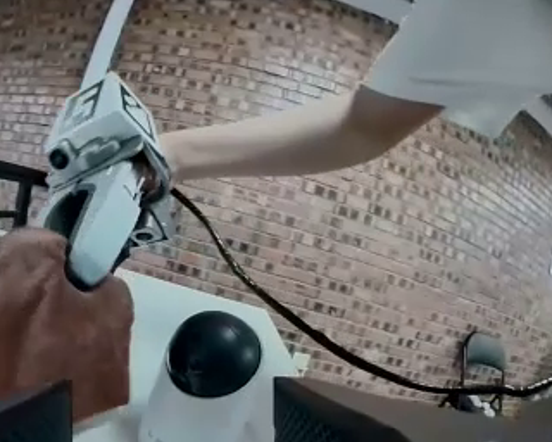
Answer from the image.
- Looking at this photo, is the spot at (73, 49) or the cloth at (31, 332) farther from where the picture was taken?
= spot at (73, 49)
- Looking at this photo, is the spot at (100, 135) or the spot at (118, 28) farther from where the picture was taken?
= spot at (118, 28)
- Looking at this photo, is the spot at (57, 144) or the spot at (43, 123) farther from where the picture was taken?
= spot at (43, 123)
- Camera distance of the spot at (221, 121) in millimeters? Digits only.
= 1238
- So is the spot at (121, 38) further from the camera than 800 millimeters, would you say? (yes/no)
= Yes
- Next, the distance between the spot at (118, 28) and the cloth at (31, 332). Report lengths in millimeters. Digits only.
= 1501
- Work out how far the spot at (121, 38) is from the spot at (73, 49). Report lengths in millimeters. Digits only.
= 301
